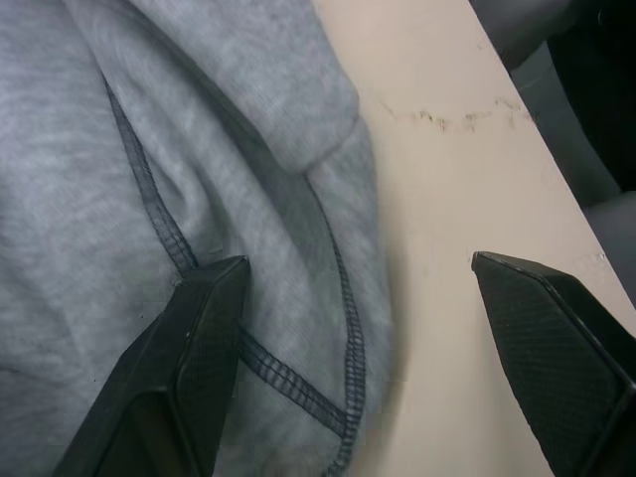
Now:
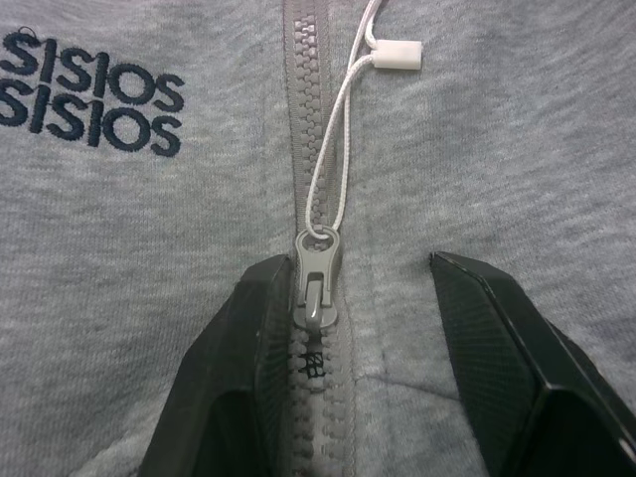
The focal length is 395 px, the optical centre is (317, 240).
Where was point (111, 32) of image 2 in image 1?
out of view
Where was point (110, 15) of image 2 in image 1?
out of view
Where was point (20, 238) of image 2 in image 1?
out of view
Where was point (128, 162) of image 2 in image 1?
out of view
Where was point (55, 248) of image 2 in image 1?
out of view
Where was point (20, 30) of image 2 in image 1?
out of view
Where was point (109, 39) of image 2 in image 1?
out of view
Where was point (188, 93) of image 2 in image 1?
out of view
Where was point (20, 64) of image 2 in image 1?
out of view
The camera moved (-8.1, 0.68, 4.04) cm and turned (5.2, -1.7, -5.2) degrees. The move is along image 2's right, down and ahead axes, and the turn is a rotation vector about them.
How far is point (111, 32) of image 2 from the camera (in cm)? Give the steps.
Same point in image 1: out of view, so can't triangulate
Depth by eye: about 11.7 cm
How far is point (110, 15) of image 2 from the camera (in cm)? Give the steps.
Same point in image 1: out of view, so can't triangulate
Depth by eye: about 11.9 cm
